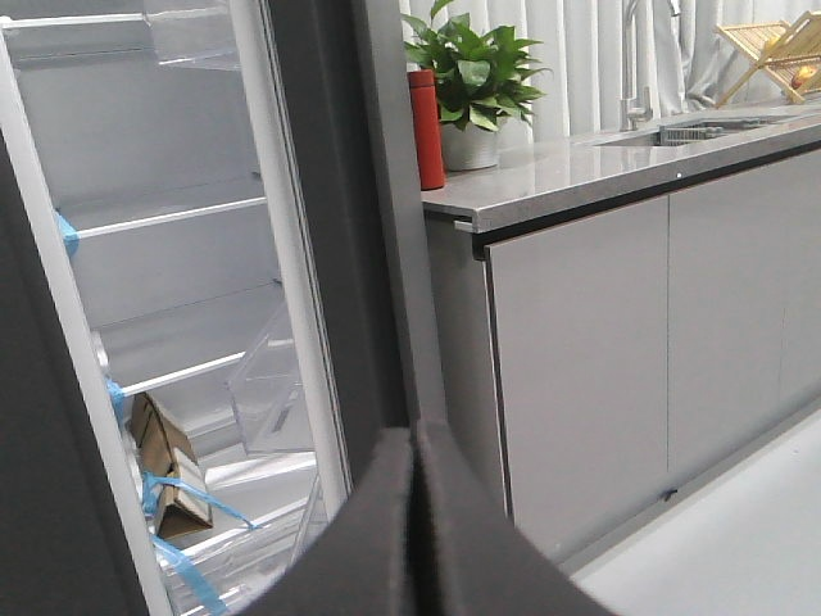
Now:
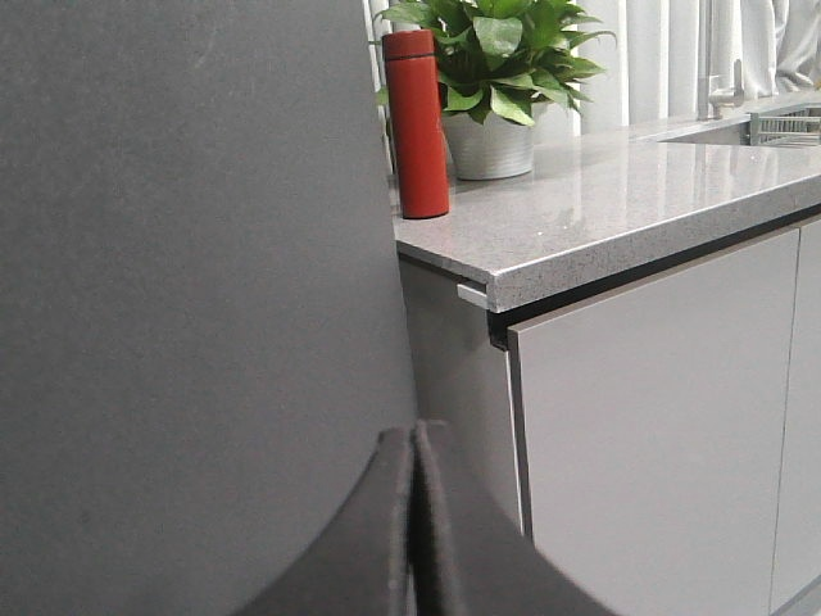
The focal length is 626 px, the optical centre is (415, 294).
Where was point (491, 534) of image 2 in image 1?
on the gripper
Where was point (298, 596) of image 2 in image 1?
on the gripper
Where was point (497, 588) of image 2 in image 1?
on the gripper
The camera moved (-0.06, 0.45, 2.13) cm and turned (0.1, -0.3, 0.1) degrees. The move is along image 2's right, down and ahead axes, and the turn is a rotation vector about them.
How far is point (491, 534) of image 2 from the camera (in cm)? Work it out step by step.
Same point in image 1: it moves with the camera, so can't triangulate
Depth by eye ≈ 7.7 cm
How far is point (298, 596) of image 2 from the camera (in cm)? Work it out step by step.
Same point in image 1: it moves with the camera, so can't triangulate
Depth by eye ≈ 6.5 cm
